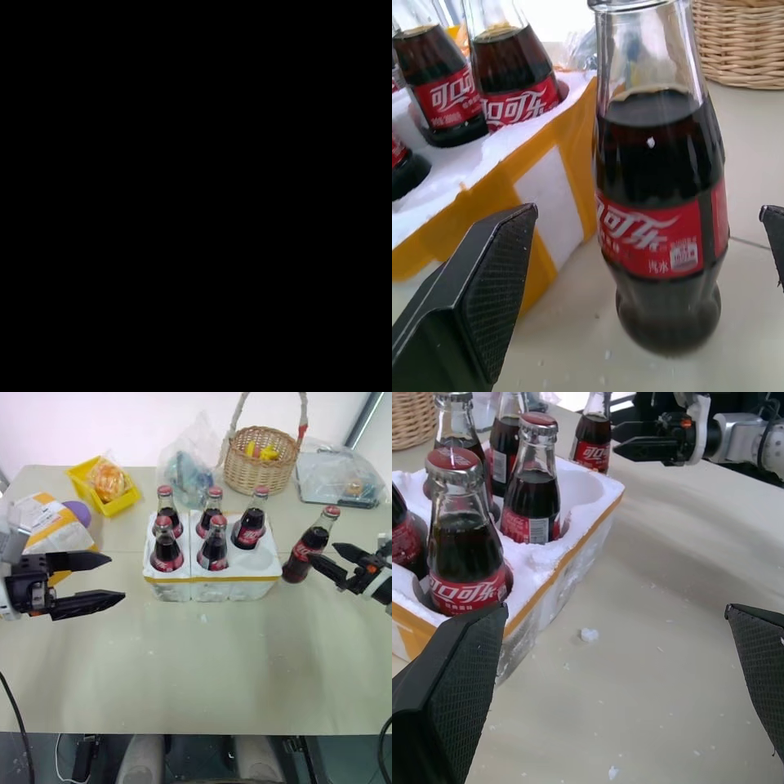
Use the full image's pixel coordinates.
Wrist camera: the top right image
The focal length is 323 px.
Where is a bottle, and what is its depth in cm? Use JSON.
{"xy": [656, 205], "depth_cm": 10.4}
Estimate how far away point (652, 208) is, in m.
0.105
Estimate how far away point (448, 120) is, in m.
0.223
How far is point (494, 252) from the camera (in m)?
0.070
